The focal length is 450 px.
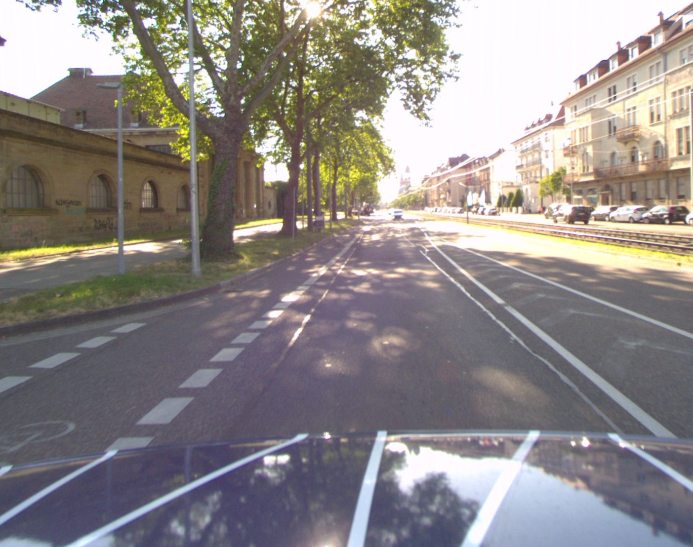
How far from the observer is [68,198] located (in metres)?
21.8

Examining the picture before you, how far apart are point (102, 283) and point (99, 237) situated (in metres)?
16.1

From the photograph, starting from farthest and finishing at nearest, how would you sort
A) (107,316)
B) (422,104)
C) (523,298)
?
(422,104) → (523,298) → (107,316)

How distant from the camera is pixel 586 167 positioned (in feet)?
169

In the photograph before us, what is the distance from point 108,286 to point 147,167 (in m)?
21.5

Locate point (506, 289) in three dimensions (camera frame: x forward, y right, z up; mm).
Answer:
(9357, 3396, -295)

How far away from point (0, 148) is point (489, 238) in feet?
70.2

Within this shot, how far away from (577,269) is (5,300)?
498 inches

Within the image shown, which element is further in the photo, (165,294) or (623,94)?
(623,94)

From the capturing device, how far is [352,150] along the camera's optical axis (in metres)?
55.5

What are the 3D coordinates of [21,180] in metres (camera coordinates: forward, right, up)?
(19.37, -13.26, 3.95)

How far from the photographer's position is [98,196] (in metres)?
24.6

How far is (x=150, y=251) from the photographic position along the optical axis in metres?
19.1

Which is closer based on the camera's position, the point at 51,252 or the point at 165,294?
the point at 165,294

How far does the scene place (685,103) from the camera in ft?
108

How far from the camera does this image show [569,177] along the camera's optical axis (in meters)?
57.4

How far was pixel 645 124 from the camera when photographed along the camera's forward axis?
39552 millimetres

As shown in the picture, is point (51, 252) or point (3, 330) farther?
point (51, 252)

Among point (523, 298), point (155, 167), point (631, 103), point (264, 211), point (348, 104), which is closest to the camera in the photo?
point (523, 298)

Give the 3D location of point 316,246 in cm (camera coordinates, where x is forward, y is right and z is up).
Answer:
(2406, -147, 153)

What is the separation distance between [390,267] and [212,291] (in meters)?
5.36

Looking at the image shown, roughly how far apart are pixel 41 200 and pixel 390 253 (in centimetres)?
1559

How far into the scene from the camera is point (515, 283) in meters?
9.97
